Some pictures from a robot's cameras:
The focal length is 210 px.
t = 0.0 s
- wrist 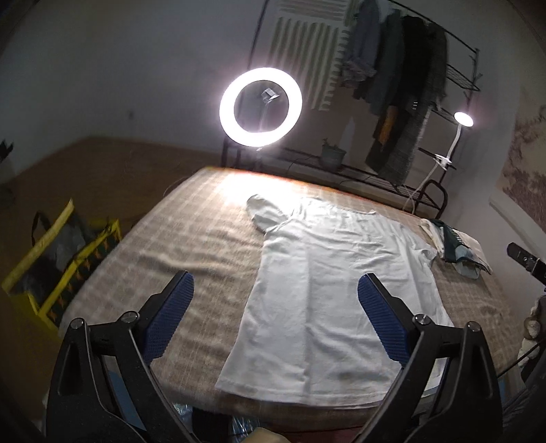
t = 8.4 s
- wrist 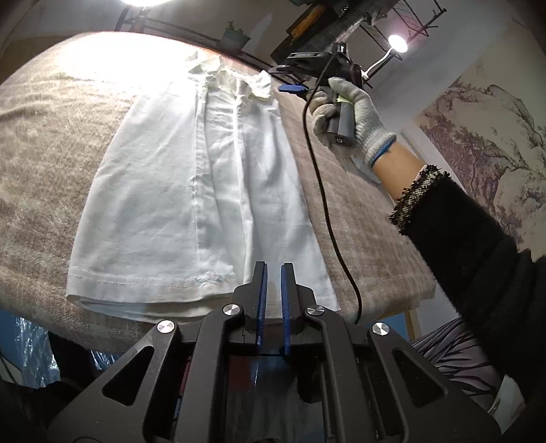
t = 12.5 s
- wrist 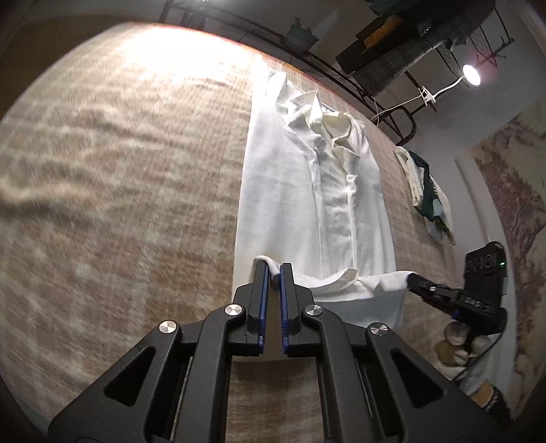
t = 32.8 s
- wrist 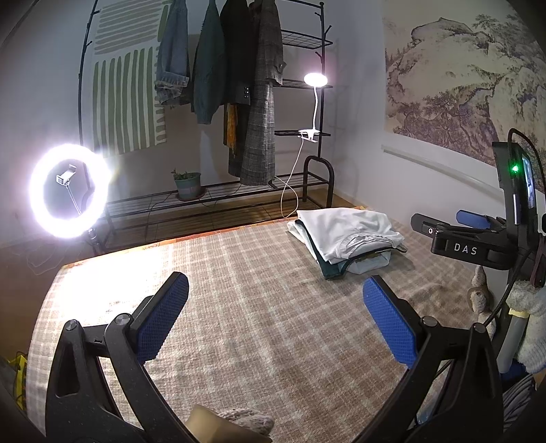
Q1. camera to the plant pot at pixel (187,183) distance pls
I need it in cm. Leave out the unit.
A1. 101.5

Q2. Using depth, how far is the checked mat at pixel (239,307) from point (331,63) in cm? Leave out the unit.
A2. 183.5

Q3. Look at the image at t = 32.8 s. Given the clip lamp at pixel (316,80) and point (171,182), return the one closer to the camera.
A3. clip lamp at pixel (316,80)

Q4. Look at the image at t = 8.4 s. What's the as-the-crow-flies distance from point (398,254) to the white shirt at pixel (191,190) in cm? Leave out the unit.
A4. 40.2

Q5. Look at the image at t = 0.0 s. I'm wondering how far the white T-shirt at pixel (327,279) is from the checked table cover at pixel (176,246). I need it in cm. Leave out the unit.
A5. 28.3

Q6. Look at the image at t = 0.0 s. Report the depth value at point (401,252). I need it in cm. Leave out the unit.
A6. 45.8

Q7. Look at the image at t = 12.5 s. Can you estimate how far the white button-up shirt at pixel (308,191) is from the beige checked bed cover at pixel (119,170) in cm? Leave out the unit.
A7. 18.8

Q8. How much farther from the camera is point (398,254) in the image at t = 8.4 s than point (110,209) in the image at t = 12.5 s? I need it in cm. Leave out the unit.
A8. 25.8

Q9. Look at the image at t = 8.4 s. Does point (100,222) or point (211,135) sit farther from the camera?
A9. point (211,135)

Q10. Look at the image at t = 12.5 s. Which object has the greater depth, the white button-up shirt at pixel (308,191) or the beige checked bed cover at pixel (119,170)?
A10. white button-up shirt

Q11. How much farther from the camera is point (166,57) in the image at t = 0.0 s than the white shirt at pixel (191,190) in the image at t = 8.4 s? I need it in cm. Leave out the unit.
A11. 100.5

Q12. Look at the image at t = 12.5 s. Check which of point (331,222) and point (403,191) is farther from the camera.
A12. point (403,191)

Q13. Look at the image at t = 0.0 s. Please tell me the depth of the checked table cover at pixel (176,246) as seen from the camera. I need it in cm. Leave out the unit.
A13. 36.6

